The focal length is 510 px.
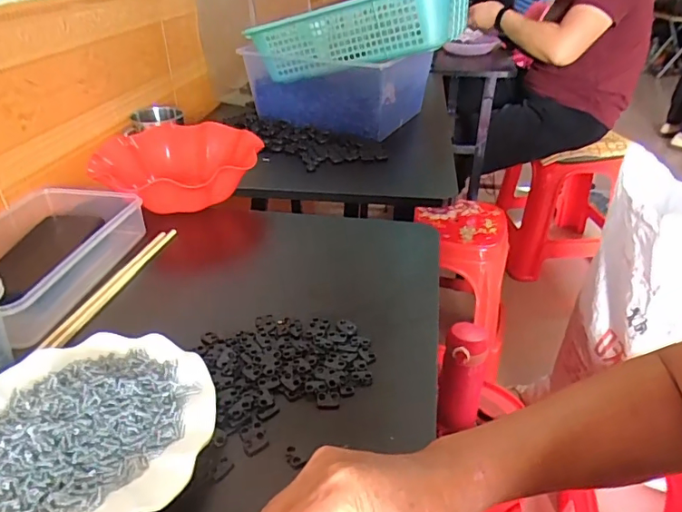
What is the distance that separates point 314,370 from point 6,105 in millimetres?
490

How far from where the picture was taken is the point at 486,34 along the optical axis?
5.393ft

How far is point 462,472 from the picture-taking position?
11.54 inches

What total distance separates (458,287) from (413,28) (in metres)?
1.007

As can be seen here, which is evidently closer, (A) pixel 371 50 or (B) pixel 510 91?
(A) pixel 371 50

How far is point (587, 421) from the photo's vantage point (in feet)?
1.109

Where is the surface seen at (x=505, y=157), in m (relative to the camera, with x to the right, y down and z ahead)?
(0.516, -0.309, 1.603)

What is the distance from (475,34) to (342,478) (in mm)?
1633

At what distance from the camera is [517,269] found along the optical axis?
1822 mm

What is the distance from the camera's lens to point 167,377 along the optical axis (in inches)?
15.91

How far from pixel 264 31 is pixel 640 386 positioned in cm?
76.9

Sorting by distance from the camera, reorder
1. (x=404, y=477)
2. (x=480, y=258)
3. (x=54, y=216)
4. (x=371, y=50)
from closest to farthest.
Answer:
(x=404, y=477)
(x=54, y=216)
(x=371, y=50)
(x=480, y=258)

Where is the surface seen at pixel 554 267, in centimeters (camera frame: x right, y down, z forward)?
(75.7, 4.0, 181.0)

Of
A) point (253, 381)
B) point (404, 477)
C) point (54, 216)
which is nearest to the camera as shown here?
point (404, 477)

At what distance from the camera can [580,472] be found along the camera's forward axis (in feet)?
1.095

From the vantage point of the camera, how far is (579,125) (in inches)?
62.69

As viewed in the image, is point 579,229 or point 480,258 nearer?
point 480,258

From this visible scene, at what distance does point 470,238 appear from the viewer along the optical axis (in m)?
1.268

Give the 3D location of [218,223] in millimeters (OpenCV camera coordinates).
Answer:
(-165, -43, 683)

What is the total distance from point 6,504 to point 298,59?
76.7cm

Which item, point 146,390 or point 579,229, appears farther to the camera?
point 579,229

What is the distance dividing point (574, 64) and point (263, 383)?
4.620ft

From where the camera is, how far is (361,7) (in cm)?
77.7
